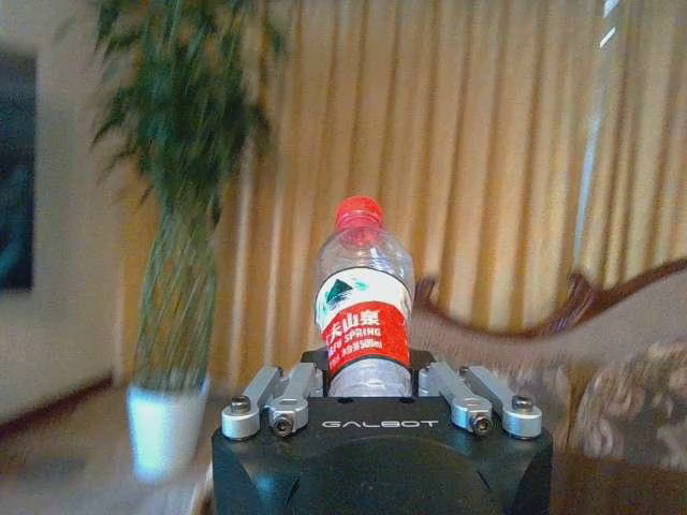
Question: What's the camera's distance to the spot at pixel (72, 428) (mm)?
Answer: 1737 mm

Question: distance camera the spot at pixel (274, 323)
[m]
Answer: 2.075 m

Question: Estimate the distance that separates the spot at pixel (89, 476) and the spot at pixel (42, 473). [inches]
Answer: 6.1 in

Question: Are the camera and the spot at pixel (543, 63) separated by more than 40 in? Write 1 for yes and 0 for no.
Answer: 1

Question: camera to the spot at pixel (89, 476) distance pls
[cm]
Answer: 145.2 cm

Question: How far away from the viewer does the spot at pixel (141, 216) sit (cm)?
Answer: 208.2 cm

